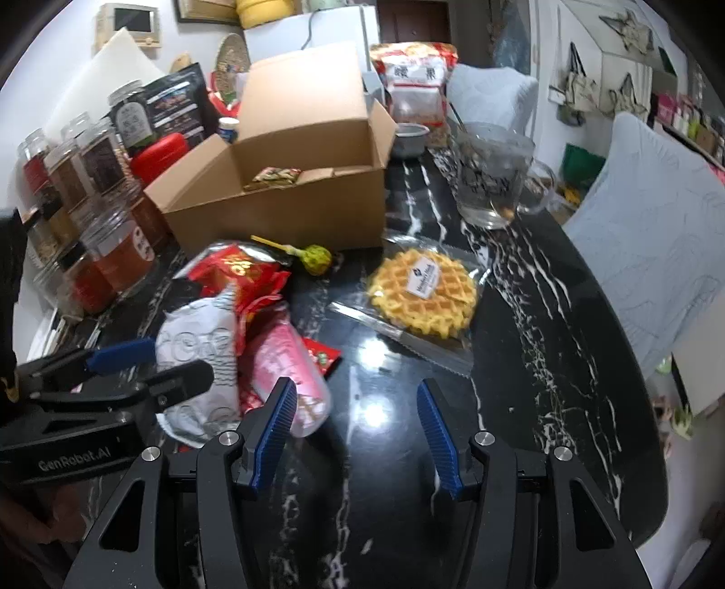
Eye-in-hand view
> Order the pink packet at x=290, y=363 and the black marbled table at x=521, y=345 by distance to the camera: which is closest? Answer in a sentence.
Of the black marbled table at x=521, y=345 and the pink packet at x=290, y=363, the one nearer the lens is the pink packet.
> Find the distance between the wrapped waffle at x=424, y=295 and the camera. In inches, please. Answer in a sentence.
The distance from the camera to the wrapped waffle at x=424, y=295 is 7.8 inches.
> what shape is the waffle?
round
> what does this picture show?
a gripper reaching over a dark marbled table with snack packets, a wrapped waffle, a lollipop, spice jars and a cardboard box on it.
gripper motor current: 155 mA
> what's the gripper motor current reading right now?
155 mA
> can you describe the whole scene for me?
a black gripper with blue finger pads is held over a shiny black table with white veins. on the table are snack packets, a lollipop, a waffle in a clear wrapper, a glass mug and an open cardboard box, with spice jars off to the left. covered chairs stand around the table and there's more household stuff in the background.
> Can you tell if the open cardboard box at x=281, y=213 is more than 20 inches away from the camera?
no
